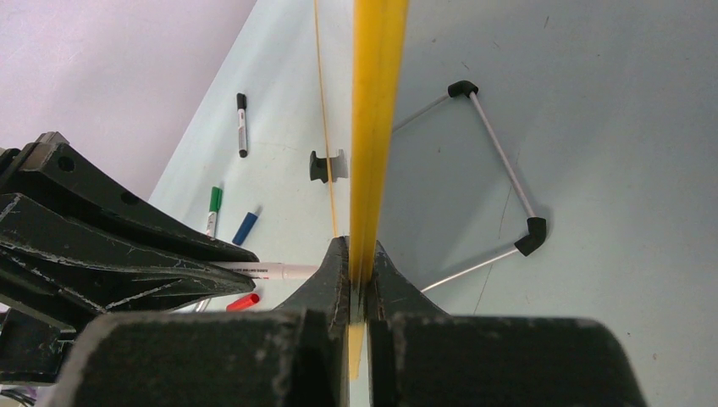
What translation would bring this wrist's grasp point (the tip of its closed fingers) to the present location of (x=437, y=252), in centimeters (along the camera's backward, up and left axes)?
(-11.7, -1.7, -5.6)

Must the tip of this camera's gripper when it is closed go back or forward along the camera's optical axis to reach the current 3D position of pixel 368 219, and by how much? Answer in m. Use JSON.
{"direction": "back", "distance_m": 0.066}

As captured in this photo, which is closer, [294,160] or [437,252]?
[437,252]

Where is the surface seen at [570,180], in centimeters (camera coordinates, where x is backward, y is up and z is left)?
(-22.7, 1.6, -13.1)

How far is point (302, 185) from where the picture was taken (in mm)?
400

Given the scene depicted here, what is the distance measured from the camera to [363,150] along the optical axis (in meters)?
0.069

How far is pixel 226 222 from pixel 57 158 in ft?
1.009

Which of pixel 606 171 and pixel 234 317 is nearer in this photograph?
pixel 234 317

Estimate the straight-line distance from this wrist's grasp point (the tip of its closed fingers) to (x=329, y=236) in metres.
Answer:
0.196

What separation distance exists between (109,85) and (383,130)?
0.791 meters

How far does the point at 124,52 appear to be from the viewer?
26.21 inches

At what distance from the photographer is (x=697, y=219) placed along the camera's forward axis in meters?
0.182

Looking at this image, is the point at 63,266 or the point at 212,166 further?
the point at 212,166

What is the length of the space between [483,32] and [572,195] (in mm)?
174

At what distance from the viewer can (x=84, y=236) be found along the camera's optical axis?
0.174m

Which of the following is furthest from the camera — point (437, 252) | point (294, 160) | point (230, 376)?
point (294, 160)

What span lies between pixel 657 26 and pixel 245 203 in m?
0.423

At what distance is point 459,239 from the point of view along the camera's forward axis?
0.259 metres

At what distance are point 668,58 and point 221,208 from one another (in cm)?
47.8

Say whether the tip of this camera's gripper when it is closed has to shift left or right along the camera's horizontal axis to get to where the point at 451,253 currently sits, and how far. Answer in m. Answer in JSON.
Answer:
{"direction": "right", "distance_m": 0.064}

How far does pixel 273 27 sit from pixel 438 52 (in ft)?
1.282

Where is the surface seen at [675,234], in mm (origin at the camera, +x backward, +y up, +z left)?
(-185, -15, -161)

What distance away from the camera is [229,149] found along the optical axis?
553mm

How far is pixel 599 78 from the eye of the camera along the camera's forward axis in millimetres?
239

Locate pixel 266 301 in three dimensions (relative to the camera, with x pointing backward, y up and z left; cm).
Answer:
(-36.7, -9.7, 9.6)

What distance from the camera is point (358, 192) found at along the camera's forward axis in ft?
0.255

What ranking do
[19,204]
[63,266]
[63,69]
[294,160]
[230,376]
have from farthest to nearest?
[63,69], [294,160], [63,266], [19,204], [230,376]
